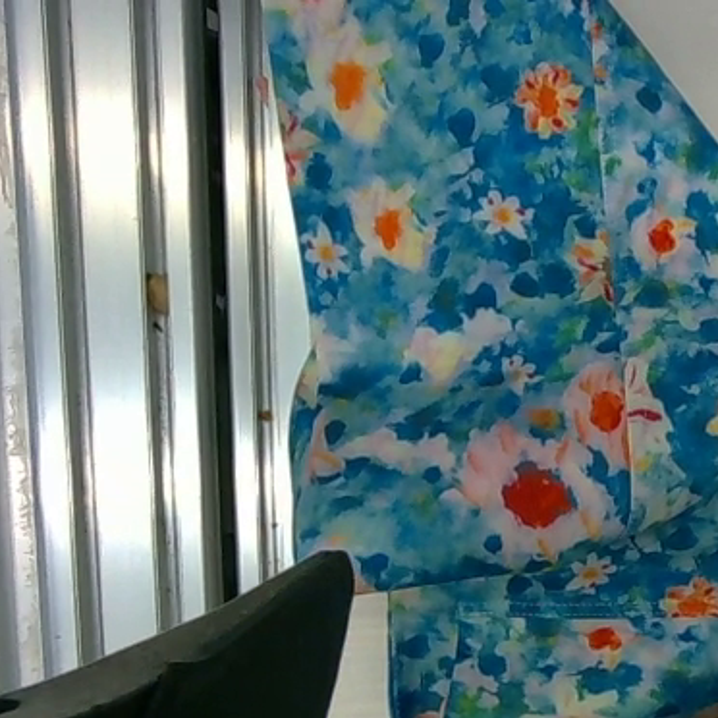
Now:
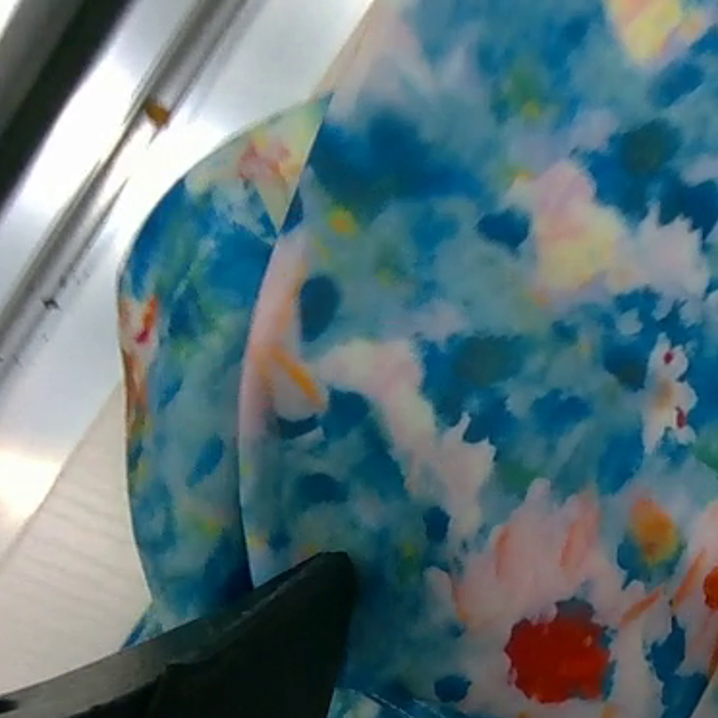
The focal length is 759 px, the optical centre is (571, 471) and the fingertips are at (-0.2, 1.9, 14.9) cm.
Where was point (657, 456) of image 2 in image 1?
[526, 393]
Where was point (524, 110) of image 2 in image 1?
[389, 325]
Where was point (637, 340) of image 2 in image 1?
[492, 368]
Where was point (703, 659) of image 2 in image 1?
[620, 460]
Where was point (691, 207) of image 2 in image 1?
[480, 301]
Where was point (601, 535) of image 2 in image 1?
[517, 431]
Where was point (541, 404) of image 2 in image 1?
[458, 412]
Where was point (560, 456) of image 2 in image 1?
[477, 419]
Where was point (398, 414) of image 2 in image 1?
[388, 452]
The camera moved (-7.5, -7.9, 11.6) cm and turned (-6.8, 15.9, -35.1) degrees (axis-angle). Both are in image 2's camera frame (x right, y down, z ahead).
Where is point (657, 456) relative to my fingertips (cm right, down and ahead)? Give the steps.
Same point in image 1: (526, 393)
Lens distortion: small
With the camera's turn undone = (526, 393) rotated by (6.8, -15.9, 35.1) degrees = (402, 222)
Parallax in x = 402 − 657 = -255 px
Pixels from centre = 402 − 571 = -169 px
Depth = (focal length × move right − pixels from centre × move ahead) ÷ parallax = (759 × (-7.5) − (-169) × 11.6) ÷ (-255) = (-5692.5 − (-1960.4)) ÷ (-255) = -3732.1 ÷ (-255) = 14.6 cm
Right of the camera = (x − centre x) × depth ÷ focal length = (657 − 571) × 14.6 ÷ 759 = 1.7 cm
Down from the camera = (y − centre y) × depth ÷ focal length = (456 − 471) × 14.6 ÷ 759 = -0.3 cm
From the fingertips = (right, down, depth) − fingertips = (1.7, -0.3, 14.6) − (-0.2, 1.9, 14.9) = (1.9, -2.2, -0.3) cm
Is that point where the fingertips would close? maybe
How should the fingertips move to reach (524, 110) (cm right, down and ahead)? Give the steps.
Same point in image 1: (389, 325)
Lens distortion: small
With the camera's turn undone = (389, 325) rotated by (6.8, -15.9, 35.1) degrees = (315, 58)
Parallax in x = 315 − 524 = -209 px
Pixels from centre = 315 − 571 = -256 px
Depth = (focal length × move right − pixels from centre × move ahead) ÷ parallax = (759 × (-7.5) − (-256) × 11.6) ÷ (-209) = (-5692.5 − (-2969.6)) ÷ (-209) = -2722.9 ÷ (-209) = 13.0 cm
Right of the camera = (x − centre x) × depth ÷ focal length = (524 − 571) × 13.0 ÷ 759 = -0.8 cm
Down from the camera = (y − centre y) × depth ÷ focal length = (110 − 471) × 13.0 ÷ 759 = -6.2 cm
From the fingertips = (right, down, depth) − fingertips = (-0.8, -6.2, 13.0) − (-0.2, 1.9, 14.9) = (-0.6, -8.1, -1.9) cm
Is that point where the fingertips would close? no
